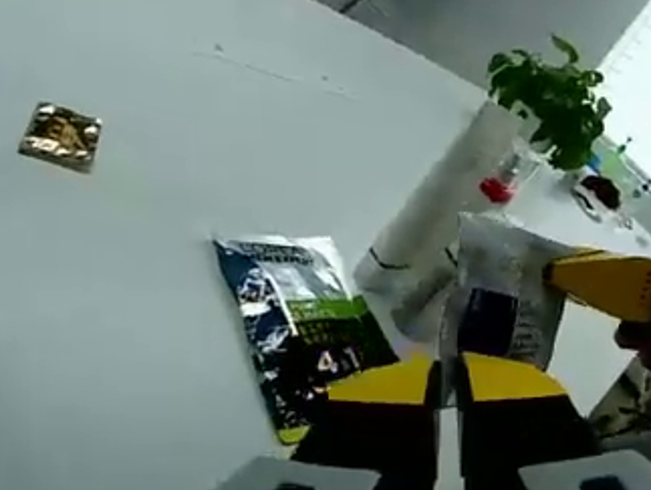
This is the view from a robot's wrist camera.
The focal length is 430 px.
The distance from the surface at (371, 105) to the surface at (93, 9) is 48.5 cm.
Measured in 3D, the distance from the surface at (617, 299) to the surface at (539, 293) is 3.3 cm.
The surface at (539, 293) lies at roughly 14.6 cm from the camera.
From where the picture was taken, the surface at (611, 245) is about 97.2 cm away.
From where the picture was taken, the surface at (256, 265) is about 31.7 cm away.
The surface at (371, 105) sits 70.8 cm from the camera.
The straight-line distance between the surface at (611, 245) and the surface at (176, 307) is 111.6 cm.
